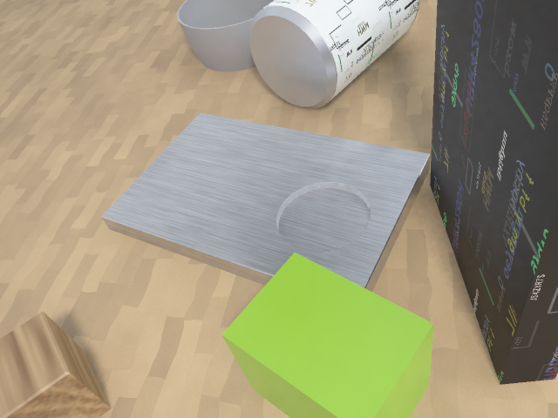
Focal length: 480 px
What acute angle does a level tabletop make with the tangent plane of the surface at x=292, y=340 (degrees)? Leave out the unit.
0
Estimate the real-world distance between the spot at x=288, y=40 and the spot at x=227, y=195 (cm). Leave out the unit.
11
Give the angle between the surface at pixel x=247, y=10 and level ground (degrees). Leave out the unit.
78
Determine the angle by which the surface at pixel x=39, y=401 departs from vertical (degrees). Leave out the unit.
0
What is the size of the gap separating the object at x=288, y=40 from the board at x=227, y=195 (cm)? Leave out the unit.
3
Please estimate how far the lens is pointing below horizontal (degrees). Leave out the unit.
45
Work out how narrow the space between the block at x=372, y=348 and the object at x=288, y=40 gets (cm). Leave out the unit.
15
